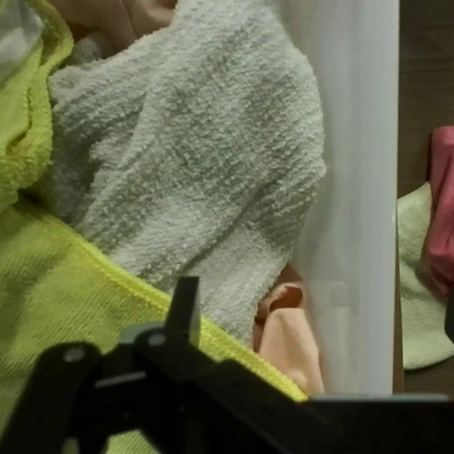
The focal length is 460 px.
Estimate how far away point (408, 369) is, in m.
0.549
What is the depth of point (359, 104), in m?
0.172
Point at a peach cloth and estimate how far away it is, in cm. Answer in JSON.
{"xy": [285, 344], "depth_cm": 21.8}
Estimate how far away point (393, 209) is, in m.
0.172
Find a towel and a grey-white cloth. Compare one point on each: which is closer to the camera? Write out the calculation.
Towel: at (428, 347), depth ≈ 54.2 cm
Grey-white cloth: at (184, 177), depth ≈ 19.4 cm
Depths: 19.4 < 54.2
Closer: grey-white cloth
